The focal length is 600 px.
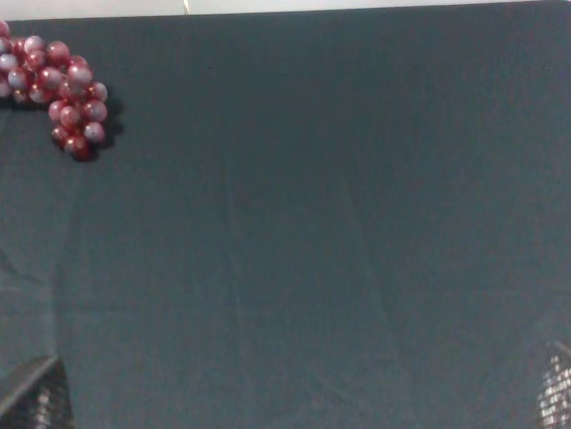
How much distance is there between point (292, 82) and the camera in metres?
0.586

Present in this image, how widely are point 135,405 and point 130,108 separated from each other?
284 mm

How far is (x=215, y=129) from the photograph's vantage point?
21.28 inches

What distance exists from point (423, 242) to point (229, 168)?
0.170 meters

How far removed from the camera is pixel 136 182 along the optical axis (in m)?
0.497

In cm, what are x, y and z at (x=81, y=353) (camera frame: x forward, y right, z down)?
(39.9, -13.4, 9.1)

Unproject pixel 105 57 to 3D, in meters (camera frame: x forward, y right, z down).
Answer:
(0.607, -0.178, -0.156)

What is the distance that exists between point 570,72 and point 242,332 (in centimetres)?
42.4

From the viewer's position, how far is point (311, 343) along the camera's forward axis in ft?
1.332

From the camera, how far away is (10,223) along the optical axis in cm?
46.8

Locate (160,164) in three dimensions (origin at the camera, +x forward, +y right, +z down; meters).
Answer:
(0.511, -0.105, -0.042)

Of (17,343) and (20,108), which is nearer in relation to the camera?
(17,343)

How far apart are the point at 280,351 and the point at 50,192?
23.2 centimetres

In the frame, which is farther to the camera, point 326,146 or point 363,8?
point 363,8

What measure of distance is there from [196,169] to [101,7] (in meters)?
0.264

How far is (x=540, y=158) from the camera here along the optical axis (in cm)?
52.3

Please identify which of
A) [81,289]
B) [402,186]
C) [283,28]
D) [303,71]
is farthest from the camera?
[283,28]

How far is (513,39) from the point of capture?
0.638 m

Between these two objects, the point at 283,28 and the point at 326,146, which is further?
the point at 283,28

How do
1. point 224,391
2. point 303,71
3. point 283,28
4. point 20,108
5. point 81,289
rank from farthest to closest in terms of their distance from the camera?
point 283,28 > point 303,71 > point 20,108 > point 81,289 > point 224,391

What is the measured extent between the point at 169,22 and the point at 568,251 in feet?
1.471

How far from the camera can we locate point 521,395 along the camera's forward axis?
38.6 cm

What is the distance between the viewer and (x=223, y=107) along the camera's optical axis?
561mm
